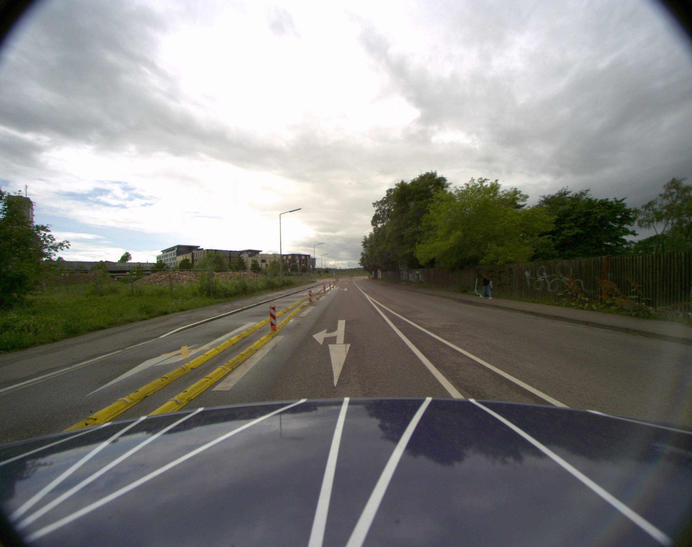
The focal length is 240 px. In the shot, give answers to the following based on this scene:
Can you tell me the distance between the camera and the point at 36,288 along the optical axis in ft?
35.8

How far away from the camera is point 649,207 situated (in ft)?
167

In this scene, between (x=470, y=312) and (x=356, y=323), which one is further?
(x=470, y=312)

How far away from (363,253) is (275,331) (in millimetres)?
57923

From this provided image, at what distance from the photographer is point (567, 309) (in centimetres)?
1018

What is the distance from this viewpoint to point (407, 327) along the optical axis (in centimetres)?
761

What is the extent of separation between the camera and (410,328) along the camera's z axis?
24.6 ft

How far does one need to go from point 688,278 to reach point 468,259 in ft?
30.3

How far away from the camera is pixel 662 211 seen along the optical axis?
47.9 m

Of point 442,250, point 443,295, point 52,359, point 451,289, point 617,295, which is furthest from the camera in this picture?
point 451,289

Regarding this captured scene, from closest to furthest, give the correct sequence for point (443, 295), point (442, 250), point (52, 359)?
point (52, 359)
point (442, 250)
point (443, 295)

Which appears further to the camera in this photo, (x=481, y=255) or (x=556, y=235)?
(x=556, y=235)

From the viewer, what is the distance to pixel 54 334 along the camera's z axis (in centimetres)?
630

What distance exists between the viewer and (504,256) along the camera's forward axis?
14447mm

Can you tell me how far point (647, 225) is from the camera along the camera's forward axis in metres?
49.1

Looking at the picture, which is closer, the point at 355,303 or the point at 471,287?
the point at 355,303

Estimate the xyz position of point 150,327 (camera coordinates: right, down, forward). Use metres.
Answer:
(-6.55, 1.70, 8.08)

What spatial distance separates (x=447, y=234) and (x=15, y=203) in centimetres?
2191

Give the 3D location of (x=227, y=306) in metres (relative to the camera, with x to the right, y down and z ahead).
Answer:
(-6.65, 1.65, 13.43)

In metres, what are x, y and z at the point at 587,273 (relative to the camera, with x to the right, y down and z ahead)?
(9.65, -0.12, 9.76)

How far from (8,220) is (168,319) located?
8.56 metres

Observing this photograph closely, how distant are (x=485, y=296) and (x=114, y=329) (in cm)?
1674

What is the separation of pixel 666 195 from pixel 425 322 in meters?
73.6
